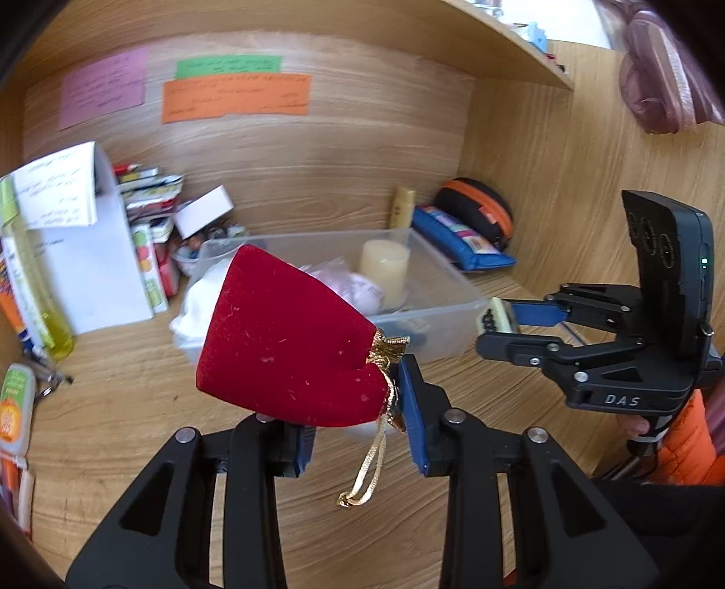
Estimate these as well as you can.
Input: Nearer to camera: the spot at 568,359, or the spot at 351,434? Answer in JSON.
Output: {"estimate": "spot at 568,359"}
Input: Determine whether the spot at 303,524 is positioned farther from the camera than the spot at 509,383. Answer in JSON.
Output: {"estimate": false}
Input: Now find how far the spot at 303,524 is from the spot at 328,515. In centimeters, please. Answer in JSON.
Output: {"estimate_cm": 1.9}
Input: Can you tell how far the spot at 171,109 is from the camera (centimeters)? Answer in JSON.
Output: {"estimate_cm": 23.8}
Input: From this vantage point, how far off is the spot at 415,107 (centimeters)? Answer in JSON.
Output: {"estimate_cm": 39.7}
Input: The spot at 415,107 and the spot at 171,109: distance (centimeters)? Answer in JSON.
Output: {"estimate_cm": 38.3}
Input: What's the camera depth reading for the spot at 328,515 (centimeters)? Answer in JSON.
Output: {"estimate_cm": 14.3}
